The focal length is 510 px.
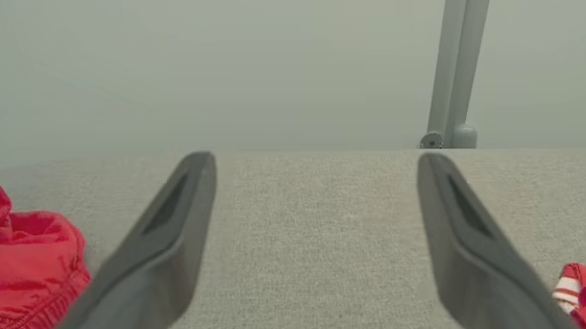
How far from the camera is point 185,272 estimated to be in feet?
0.278

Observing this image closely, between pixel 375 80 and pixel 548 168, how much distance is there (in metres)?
0.340

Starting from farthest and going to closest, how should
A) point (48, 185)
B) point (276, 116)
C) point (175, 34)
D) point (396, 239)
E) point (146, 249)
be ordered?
point (276, 116) → point (175, 34) → point (48, 185) → point (396, 239) → point (146, 249)

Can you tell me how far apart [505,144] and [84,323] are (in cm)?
86.8

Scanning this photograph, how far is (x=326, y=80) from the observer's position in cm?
76.5

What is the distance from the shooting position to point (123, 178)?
45.6cm

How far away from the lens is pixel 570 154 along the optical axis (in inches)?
19.96

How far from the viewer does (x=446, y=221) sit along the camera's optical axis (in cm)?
8.8

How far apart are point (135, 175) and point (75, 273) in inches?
6.36

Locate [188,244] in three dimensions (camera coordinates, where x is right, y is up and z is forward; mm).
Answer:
(-17, -13, 85)

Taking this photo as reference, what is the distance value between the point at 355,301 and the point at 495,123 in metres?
0.603

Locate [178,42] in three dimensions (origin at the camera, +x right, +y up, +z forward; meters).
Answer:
(-0.164, 0.177, 0.726)

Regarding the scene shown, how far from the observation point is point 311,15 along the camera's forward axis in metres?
0.713

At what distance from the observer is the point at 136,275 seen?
3.01 inches

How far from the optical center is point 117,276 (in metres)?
0.076

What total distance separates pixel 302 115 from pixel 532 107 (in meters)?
0.372

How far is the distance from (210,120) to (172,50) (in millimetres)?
121

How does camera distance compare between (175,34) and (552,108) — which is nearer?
(175,34)

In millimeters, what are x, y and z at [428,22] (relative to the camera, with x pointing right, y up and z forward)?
(196, 207, 726)

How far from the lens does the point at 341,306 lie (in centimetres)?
31.7

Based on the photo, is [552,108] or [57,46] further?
[552,108]

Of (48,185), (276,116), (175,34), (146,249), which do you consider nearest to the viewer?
(146,249)

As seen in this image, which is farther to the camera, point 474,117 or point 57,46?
point 474,117
